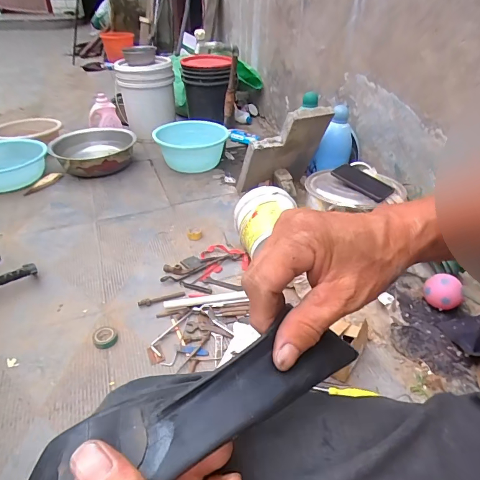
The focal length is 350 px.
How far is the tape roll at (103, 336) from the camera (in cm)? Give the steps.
Opposite edges: (92, 338), (117, 338)
True span ≈ 6.3 cm
Span in pixels = 117 − 92 = 25 px
Distance from the camera = focal length × true span / span in pixels = 350 × 6.3 / 25 = 88.2 cm
